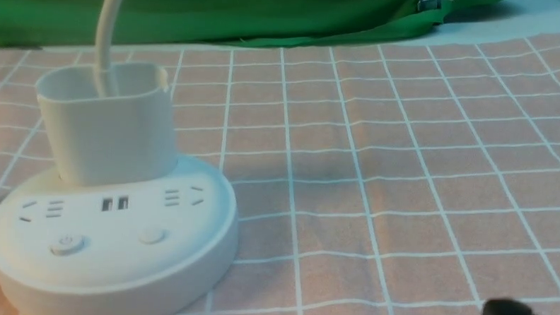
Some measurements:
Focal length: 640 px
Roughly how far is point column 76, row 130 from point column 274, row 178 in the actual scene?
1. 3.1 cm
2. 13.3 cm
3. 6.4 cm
2. 13.3 cm
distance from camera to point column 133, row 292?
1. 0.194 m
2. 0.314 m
2. 0.314 m
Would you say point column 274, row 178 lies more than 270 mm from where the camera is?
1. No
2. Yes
2. Yes
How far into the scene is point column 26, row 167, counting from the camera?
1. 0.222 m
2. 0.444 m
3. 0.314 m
2. 0.444 m
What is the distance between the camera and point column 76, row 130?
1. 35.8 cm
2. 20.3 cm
1. 35.8 cm
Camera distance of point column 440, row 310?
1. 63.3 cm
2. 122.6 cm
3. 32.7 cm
3. 32.7 cm
